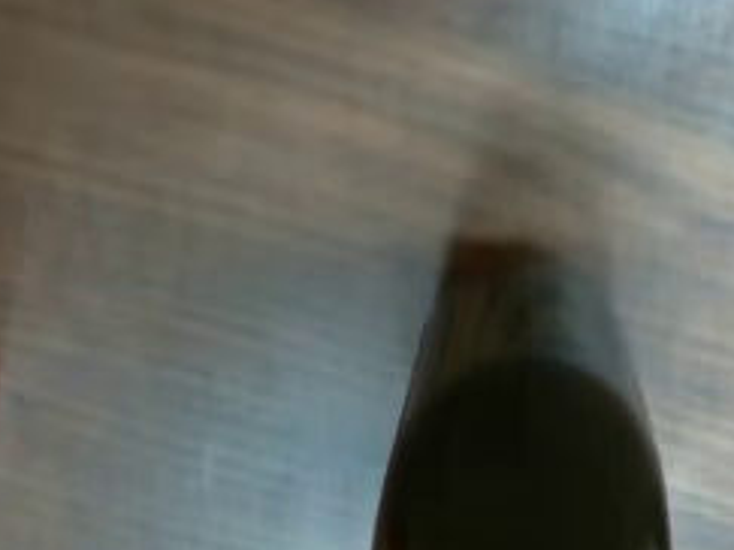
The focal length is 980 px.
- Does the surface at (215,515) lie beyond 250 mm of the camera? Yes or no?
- No.
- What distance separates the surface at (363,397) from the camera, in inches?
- 6.9 in, roughly.
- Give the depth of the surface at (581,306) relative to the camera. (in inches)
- Estimated at 6.3 in.
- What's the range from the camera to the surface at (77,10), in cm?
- Roughly 15.7 cm.
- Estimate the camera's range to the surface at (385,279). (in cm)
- Around 16.6 cm.
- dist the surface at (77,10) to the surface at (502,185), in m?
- They're about 0.069 m apart.
